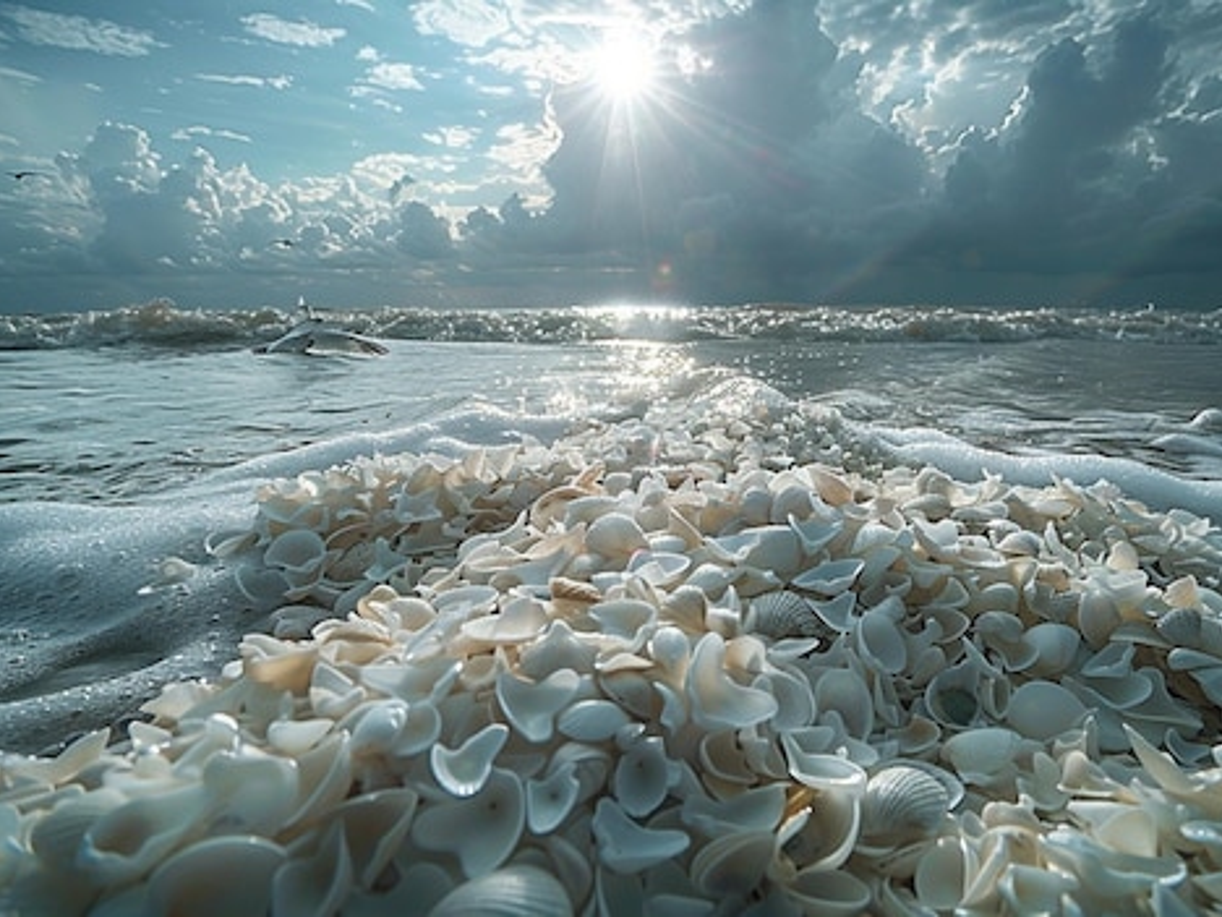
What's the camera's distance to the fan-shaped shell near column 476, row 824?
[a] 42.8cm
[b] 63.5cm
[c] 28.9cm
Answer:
[c]
